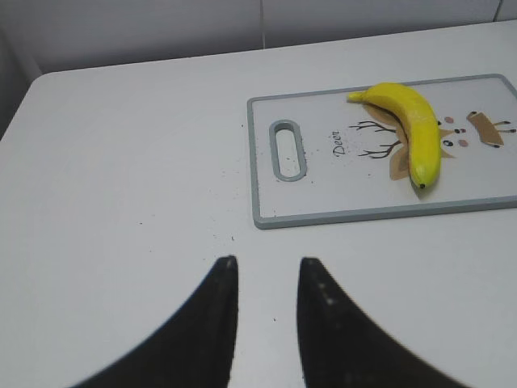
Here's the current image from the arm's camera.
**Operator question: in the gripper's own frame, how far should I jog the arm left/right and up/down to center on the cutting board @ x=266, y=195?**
The gripper should go 0.5 centimeters right and 10.0 centimeters down.

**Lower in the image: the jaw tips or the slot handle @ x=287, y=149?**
In the image, the jaw tips appear lower than the slot handle @ x=287, y=149.

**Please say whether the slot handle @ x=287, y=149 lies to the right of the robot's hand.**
yes

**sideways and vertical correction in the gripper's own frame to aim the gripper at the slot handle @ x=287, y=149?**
The in-plane displacement from the gripper axis to the slot handle @ x=287, y=149 amounts to 3.2 centimeters right and 6.7 centimeters down.

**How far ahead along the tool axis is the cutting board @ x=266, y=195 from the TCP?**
31.4 centimeters in the pointing direction.

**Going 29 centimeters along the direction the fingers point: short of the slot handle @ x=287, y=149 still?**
yes

